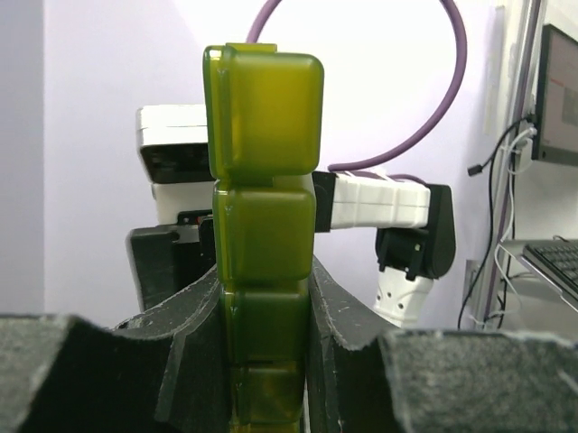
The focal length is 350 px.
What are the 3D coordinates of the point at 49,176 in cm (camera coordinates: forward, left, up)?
(82.8, 56.5, 10.1)

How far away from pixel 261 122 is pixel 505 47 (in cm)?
86.8

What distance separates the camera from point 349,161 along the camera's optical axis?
784mm

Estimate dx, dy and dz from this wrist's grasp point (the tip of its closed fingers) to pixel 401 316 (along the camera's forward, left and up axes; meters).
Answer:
(0.317, -0.156, -0.111)

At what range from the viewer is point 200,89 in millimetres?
769

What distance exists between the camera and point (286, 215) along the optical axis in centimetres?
8.8

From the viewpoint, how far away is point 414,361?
0.105ft

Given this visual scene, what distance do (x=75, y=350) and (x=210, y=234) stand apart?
0.157 m

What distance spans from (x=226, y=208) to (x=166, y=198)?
0.124m

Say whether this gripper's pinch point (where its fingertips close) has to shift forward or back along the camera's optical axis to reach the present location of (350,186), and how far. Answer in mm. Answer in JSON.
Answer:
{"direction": "forward", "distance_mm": 206}

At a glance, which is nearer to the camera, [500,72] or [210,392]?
[210,392]

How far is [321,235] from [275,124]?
0.699 metres

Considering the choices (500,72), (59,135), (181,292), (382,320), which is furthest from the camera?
(59,135)

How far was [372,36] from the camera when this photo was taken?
751mm

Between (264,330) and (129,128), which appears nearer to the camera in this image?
(264,330)

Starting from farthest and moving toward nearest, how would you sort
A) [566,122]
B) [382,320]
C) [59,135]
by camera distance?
[59,135] > [566,122] > [382,320]

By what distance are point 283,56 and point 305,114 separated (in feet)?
0.046

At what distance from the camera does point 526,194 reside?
80.7cm

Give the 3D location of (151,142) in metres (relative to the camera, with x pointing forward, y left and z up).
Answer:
(0.167, 0.065, 0.036)

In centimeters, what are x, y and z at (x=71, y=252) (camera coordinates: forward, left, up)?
(84.3, 52.0, -8.0)

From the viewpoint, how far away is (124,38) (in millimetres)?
773

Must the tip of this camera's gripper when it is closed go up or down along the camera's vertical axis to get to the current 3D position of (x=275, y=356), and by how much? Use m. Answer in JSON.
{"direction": "down", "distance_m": 0.022}

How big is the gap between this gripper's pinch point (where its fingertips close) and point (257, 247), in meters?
0.061

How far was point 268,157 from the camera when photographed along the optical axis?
84 mm

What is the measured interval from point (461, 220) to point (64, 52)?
0.965 metres

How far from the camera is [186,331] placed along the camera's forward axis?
69 millimetres

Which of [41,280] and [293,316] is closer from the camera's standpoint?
[293,316]
